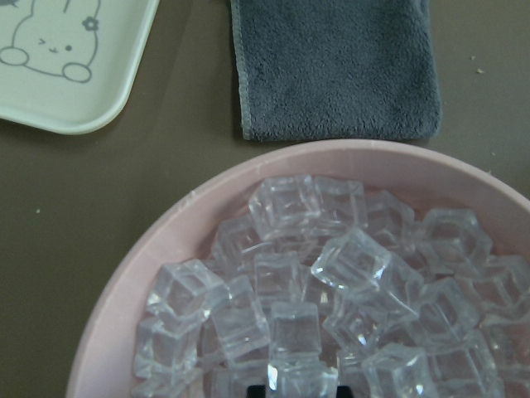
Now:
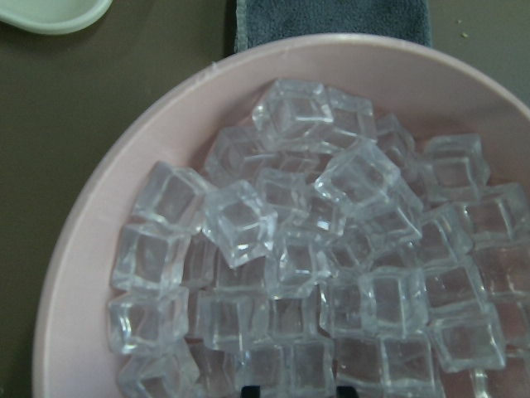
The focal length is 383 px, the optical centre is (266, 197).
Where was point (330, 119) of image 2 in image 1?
[319, 212]
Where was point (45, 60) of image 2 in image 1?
[77, 156]
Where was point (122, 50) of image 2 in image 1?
[141, 139]
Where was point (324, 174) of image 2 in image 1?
[320, 259]
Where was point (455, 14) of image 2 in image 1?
[468, 50]
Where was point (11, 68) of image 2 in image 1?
[50, 168]
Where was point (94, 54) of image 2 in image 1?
[118, 145]
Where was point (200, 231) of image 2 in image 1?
[209, 318]
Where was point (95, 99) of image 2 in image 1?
[121, 186]
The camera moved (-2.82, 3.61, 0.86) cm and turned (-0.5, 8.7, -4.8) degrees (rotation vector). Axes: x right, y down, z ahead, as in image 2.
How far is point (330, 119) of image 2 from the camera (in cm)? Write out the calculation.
In image 1: (319, 212)
Lens distortion: small
Without the rotation = (319, 212) rotated by (0.5, -8.7, 4.8) degrees = (259, 210)
Disparity in y = 210 − 119 = 91 px
Pixels from centre = 210 − 197 = 13 px
Depth = (focal length × move down − pixels from centre × move ahead) / disparity = (383 × 3.61 − 13 × 0.86) / 91 = (1382.63 − 11.18) / 91 = 1371.45 / 91 = 15.1 cm
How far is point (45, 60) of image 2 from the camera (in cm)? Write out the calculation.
In image 1: (77, 156)
Lens distortion: small
Without the rotation = (77, 156) rotated by (0.5, -8.7, 4.8) degrees = (3, 129)
Disparity in y = 129 − 60 = 69 px
Pixels from centre = 129 − 197 = -68 px
Depth = (focal length × move down − pixels from centre × move ahead) / disparity = (383 × 3.61 − (-68) × 0.86) / 69 = (1382.63 − (-58.48)) / 69 = 1441.11 / 69 = 20.9 cm
